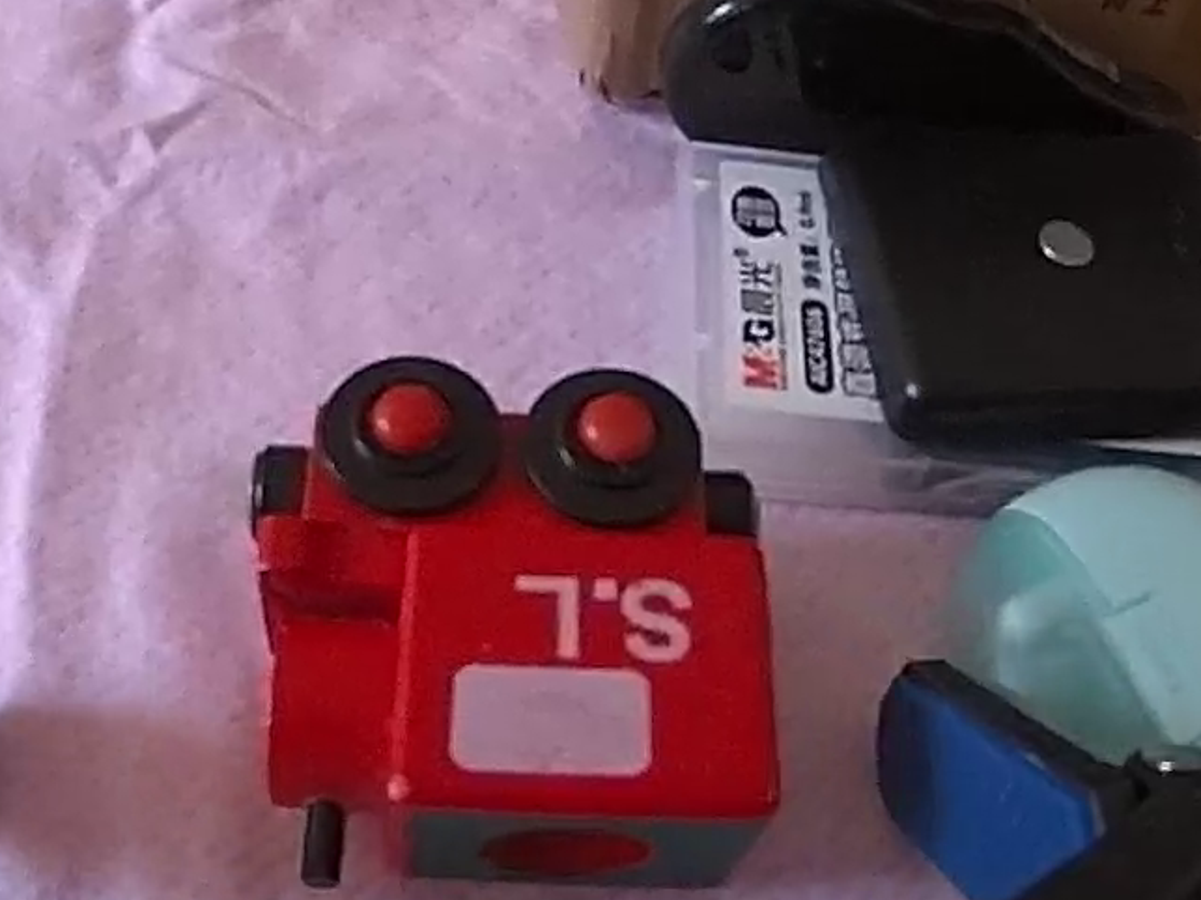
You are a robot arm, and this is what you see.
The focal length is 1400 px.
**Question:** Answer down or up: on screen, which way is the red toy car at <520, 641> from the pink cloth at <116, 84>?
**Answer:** Down.

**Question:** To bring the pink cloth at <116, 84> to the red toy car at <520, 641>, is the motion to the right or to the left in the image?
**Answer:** Right.

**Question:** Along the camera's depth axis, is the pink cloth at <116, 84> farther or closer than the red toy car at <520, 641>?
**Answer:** Farther.

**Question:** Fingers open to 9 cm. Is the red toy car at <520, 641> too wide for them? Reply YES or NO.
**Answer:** NO.

